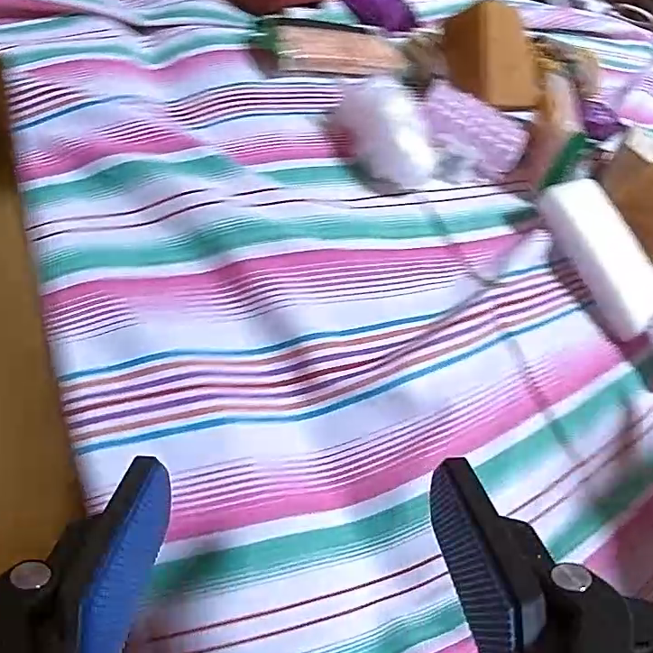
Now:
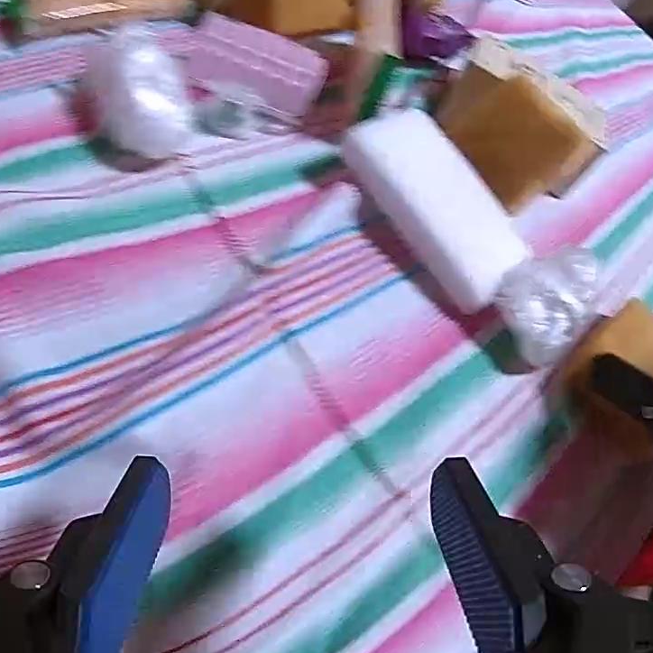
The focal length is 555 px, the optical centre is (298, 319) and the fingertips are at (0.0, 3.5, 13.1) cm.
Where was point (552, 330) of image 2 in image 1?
out of view
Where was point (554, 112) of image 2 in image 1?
out of view
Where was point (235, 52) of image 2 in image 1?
[458, 115]
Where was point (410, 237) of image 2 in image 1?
[586, 277]
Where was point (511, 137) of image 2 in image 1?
out of view
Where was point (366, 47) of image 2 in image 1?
[555, 125]
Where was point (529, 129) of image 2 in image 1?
out of view
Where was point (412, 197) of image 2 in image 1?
[589, 247]
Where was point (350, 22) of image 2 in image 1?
[539, 103]
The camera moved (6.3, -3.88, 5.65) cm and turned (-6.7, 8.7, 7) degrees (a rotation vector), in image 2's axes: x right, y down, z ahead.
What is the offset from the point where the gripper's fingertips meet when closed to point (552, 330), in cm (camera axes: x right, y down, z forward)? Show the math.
In image 1: out of view, so can't triangulate
Depth by eye ≈ 22.1 cm
Right of the camera ≈ 10.9 cm
Down from the camera ≈ 0.5 cm
From the fingertips = (right, down, depth) - fingertips = (10.9, 0.5, 22.1) - (0.0, 3.5, 13.1) = (10.9, -3.0, 9.0) cm
If I closed now, would that point be between the fingertips? no
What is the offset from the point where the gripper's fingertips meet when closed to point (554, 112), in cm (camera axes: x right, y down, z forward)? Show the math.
In image 1: out of view, so can't triangulate
Depth by eye ≈ 24.6 cm
Right of the camera ≈ 12.9 cm
Down from the camera ≈ -10.5 cm
From the fingertips = (right, down, depth) - fingertips = (12.9, -10.5, 24.6) - (0.0, 3.5, 13.1) = (12.9, -14.0, 11.5) cm
If I closed now, would that point be between the fingertips? no
